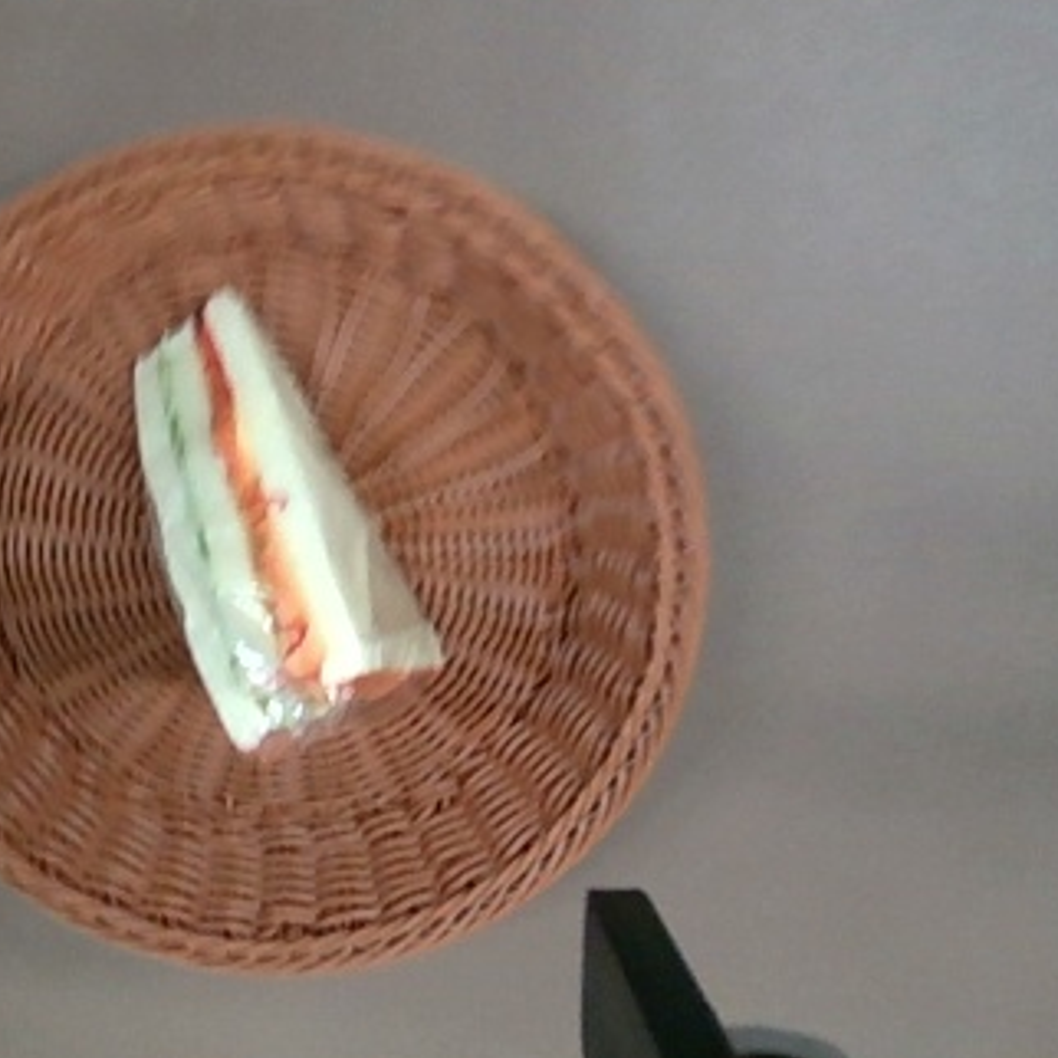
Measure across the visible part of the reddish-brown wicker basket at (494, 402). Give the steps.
True size ≈ 29.2 cm
Opposite edges: (267, 129), (267, 970)
Size in the image = 970 − 129 = 841 px
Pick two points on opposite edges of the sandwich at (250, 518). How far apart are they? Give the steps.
True size ≈ 6.2 cm
Opposite edges: (165, 561), (342, 472)
Size in the image = √((342 − 165)² + (561 − 472)²) = 198 px
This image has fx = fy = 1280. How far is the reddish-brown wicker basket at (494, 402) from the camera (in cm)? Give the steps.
Distance from the camera = focal length × true size ÷ size in the image = 1280 × 29.2 ÷ 841 = 44.4 cm
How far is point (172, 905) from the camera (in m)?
0.467
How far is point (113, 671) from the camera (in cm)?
47.9
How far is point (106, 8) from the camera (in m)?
0.437
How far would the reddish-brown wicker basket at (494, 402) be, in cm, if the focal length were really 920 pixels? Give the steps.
Distance from the camera = focal length × true size ÷ size in the image = 920 × 29.2 ÷ 841 = 31.9 cm
